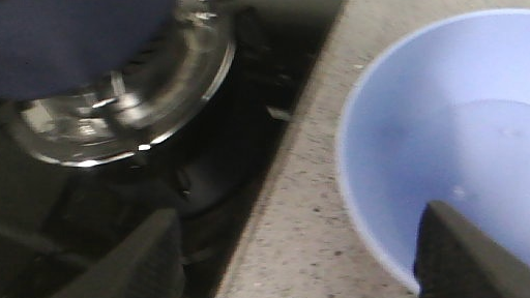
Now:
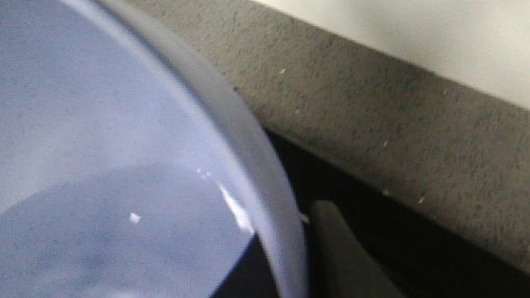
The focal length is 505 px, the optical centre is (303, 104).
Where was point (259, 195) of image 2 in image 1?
moved
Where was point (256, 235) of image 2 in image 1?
on the gripper
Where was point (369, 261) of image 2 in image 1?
on the gripper
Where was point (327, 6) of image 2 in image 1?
out of view
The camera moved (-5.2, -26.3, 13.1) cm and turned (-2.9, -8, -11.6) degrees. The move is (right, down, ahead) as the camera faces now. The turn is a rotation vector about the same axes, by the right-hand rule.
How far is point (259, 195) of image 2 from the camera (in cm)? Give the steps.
In image 1: it moved, so can't triangulate
Depth ~ 9.1 cm
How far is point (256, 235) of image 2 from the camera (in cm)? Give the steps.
In image 1: it moves with the camera, so can't triangulate
Depth ~ 9.5 cm
